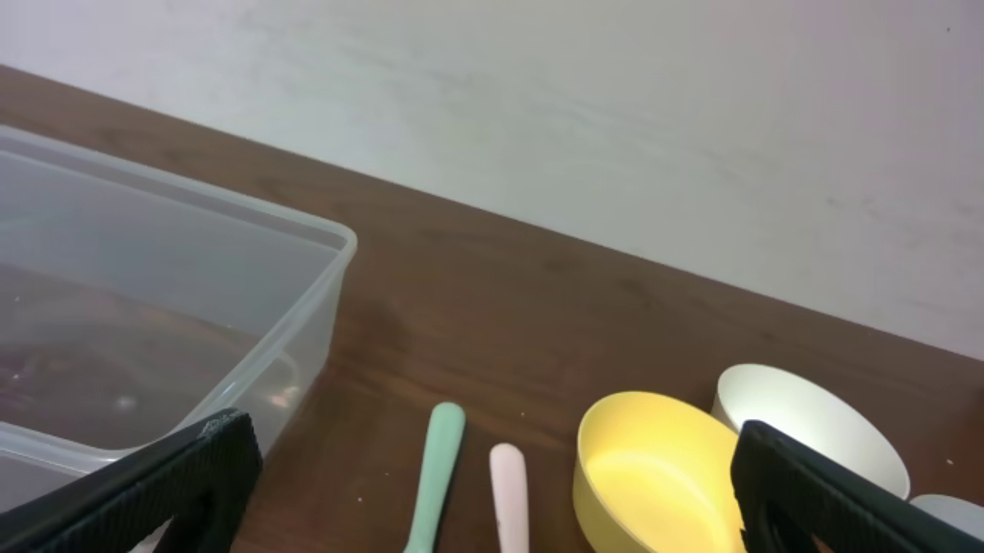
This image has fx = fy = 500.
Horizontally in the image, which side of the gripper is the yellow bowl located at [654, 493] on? right
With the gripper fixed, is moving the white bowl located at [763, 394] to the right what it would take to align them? nope
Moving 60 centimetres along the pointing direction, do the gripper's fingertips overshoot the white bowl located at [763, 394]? yep
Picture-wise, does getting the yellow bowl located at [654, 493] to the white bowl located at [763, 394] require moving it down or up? up
